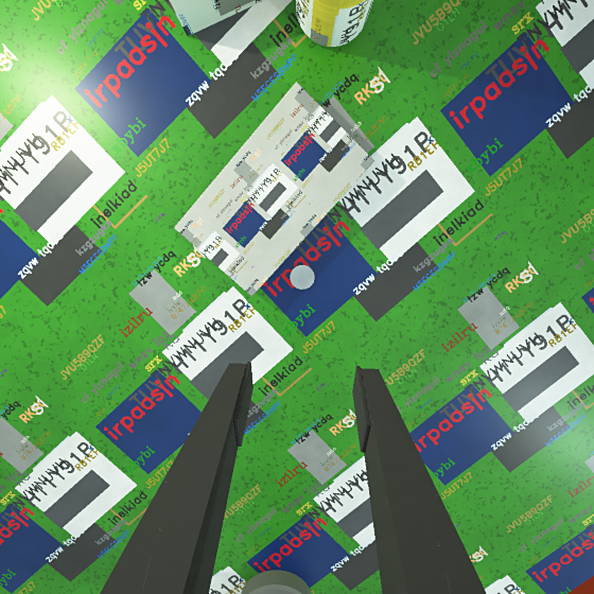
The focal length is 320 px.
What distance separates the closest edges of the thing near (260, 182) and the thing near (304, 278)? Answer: 0.013 metres
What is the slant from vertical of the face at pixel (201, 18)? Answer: 0°
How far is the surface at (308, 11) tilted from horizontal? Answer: 90°
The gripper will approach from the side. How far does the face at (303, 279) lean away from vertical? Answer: 90°
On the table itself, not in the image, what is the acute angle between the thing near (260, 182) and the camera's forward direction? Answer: 46°
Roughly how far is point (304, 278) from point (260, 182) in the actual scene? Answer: 0.102 metres
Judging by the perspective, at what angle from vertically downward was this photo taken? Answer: 10°
